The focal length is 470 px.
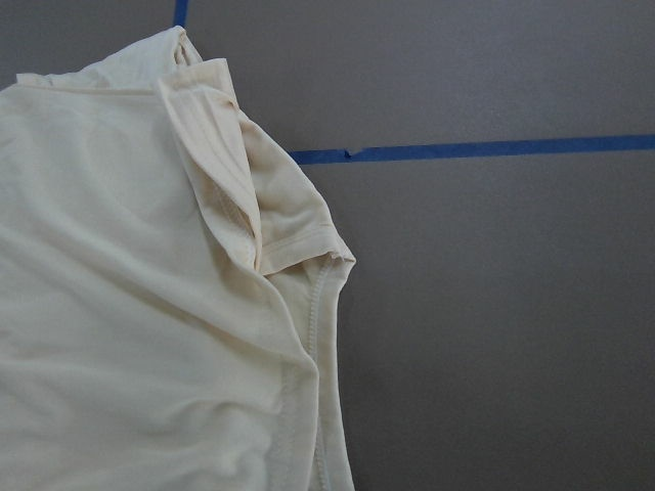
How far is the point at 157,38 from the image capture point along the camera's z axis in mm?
341

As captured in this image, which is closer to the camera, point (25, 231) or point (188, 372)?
point (188, 372)

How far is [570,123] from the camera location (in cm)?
29.3

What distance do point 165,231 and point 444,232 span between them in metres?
0.169

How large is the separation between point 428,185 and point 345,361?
0.385ft

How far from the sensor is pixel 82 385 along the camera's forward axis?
261 mm

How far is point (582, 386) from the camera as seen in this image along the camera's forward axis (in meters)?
0.244

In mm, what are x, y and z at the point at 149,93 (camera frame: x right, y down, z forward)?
(-118, -99, 313)

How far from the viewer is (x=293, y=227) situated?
286 millimetres

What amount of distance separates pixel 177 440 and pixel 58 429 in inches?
2.64

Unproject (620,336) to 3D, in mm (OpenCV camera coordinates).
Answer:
(154, 49, 249)

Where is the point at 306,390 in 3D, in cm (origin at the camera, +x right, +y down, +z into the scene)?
(-1.2, 7.9, 25.6)

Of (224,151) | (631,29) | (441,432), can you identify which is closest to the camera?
(441,432)

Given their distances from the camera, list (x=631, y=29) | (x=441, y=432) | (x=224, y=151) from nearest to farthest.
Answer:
(x=441, y=432) < (x=224, y=151) < (x=631, y=29)

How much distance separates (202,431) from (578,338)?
0.207m

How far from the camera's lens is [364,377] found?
25.8 cm

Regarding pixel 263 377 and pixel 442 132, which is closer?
pixel 263 377

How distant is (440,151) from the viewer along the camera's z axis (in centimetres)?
29.8

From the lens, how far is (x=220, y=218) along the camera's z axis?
0.924 feet

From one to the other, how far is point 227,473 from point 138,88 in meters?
0.245

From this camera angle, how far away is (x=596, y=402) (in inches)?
9.47

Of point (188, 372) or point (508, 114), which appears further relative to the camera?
point (508, 114)

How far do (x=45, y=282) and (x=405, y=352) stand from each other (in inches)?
8.45
